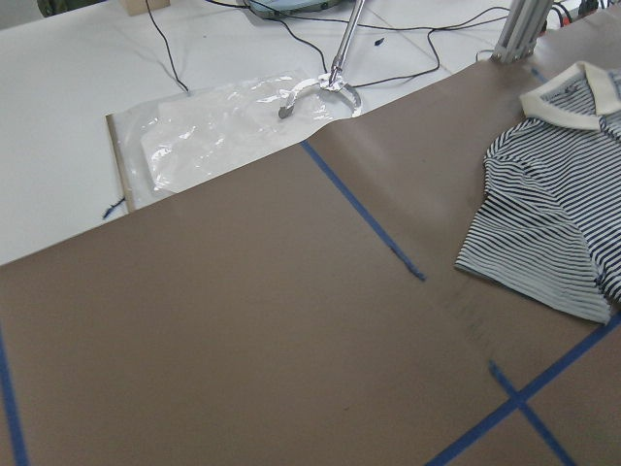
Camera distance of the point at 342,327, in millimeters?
It's about 467mm away.
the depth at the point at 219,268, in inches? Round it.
Approximately 20in.
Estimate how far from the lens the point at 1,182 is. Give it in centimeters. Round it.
Somewhere near 69cm.
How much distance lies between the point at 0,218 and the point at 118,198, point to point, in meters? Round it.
I'd say 0.17m.
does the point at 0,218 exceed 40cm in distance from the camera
Yes.
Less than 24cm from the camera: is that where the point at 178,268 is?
No.
